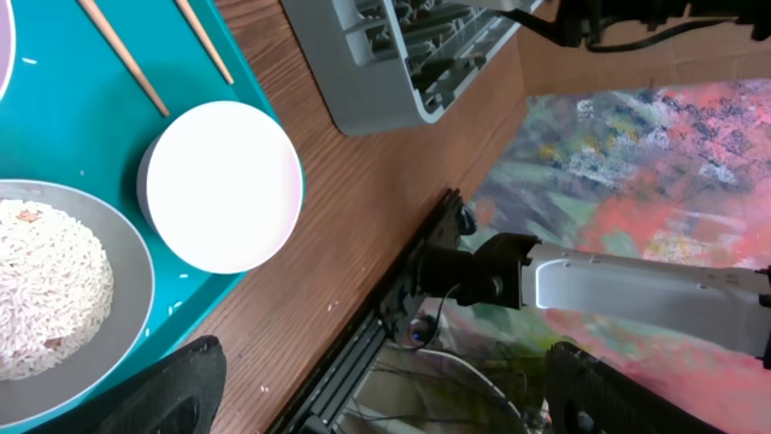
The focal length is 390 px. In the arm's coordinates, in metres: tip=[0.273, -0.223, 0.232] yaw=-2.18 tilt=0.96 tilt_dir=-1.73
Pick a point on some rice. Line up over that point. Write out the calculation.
Rice: pixel (54, 265)
Where the gripper would land: (87, 248)
Gap right in the picture ≈ -0.015 m
Gap up in the picture ≈ -0.008 m
Picture right, in the arm's axes = (cos(yaw), sin(yaw)) = (cos(-2.18), sin(-2.18)) = (-0.572, -0.820)
Picture up, in the arm's axes = (-sin(yaw), cos(yaw)) = (0.820, -0.572)
Move = gap right × picture right + gap up × picture up = -0.015 × (-0.572, -0.820) + (-0.008) × (0.820, -0.572) = (0.002, 0.017) m
New position = tip + move = (0.273, -0.223) + (0.002, 0.017) = (0.275, -0.206) m
Length of the move = √(0.002² + 0.017²) = 0.017 m
Lined up before the move (within 0.02 m)? 0.017 < 0.02, so yes
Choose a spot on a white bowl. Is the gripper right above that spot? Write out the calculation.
White bowl: pixel (221, 170)
Where the gripper would land: (87, 248)
Gap right in the picture ≈ 0.089 m
Gap up in the picture ≈ 0.049 m
Picture right, in the arm's axes = (cos(yaw), sin(yaw)) = (cos(-2.18), sin(-2.18)) = (-0.572, -0.820)
Picture up, in the arm's axes = (-sin(yaw), cos(yaw)) = (0.820, -0.572)
Move = gap right × picture right + gap up × picture up = 0.089 × (-0.572, -0.820) + 0.049 × (0.820, -0.572) = (-0.011, -0.101) m
New position = tip + move = (0.273, -0.223) + (-0.011, -0.101) = (0.262, -0.324) m
Length of the move = √((-0.011)² + (-0.101)²) = 0.102 m
Lined up (within 0.02 m)? 0.102 ≥ 0.02, so no
